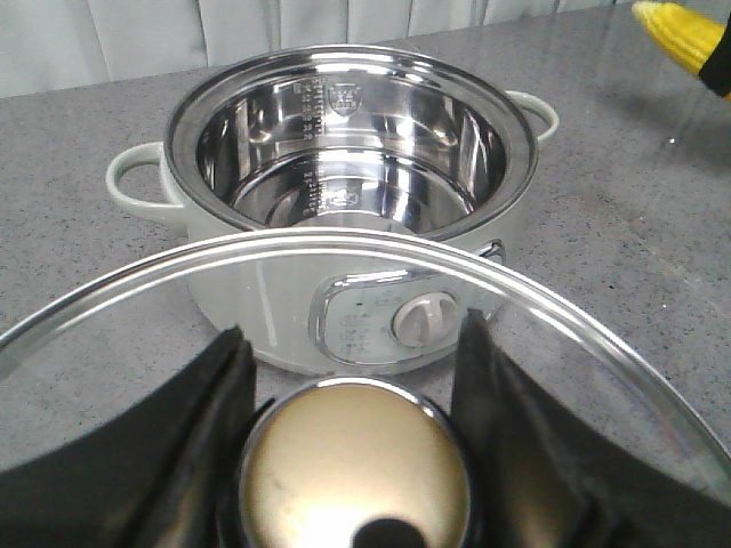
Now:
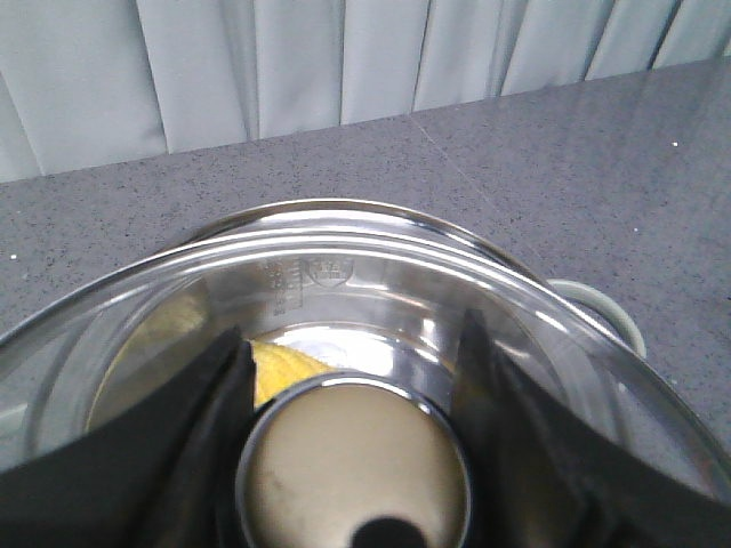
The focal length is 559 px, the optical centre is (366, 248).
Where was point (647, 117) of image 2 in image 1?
[606, 38]
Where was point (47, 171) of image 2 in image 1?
[115, 78]
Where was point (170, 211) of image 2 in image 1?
hidden
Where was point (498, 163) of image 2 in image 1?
[478, 71]
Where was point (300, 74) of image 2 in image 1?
[314, 0]
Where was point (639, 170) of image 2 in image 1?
[595, 74]
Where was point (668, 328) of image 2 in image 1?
[606, 172]
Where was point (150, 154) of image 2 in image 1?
[194, 67]
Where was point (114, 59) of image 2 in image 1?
out of view
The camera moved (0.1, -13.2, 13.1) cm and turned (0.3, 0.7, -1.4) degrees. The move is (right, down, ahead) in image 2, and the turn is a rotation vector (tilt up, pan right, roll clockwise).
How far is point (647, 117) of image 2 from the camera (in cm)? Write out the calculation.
Same point in image 1: (606, 38)
Lens distortion: small
Without the rotation = (606, 38) rotated by (-0.3, -0.7, 1.4) degrees = (602, 48)
Shift in y = 48 - 117 = -69 px
Pixels from centre = 48 - 248 = -200 px
Depth = (focal length × move down - pixels from centre × move ahead) / shift = (559 × (-13.2) - (-200) × 13.1) / (-69) = (-7378.8 - (-2620)) / (-69) = -4758.8 / (-69) = 69.0 cm
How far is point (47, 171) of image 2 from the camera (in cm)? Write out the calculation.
Same point in image 1: (115, 78)
Lens distortion: small
Without the rotation = (115, 78) rotated by (-0.3, -0.7, 1.4) degrees = (111, 74)
Shift in y = 74 - 171 = -97 px
Pixels from centre = 74 - 248 = -174 px
Depth = (focal length × move down - pixels from centre × move ahead) / shift = (559 × (-13.2) - (-174) × 13.1) / (-97) = (-7378.8 - (-2279.4)) / (-97) = -5099.4 / (-97) = 52.6 cm
